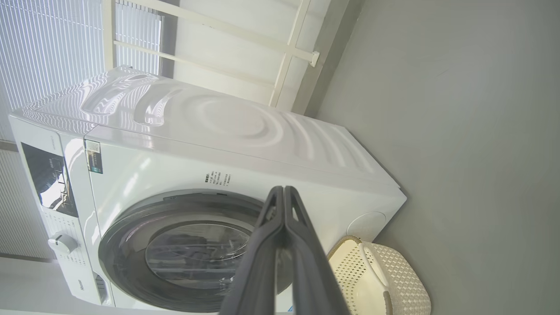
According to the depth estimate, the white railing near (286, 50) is 1.220 meters from the camera.
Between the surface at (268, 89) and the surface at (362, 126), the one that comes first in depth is the surface at (362, 126).
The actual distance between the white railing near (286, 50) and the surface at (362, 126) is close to 0.657 meters.
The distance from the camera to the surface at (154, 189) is 0.420 meters.
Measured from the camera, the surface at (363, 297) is 0.632 meters away.
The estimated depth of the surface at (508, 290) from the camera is 0.329 meters.
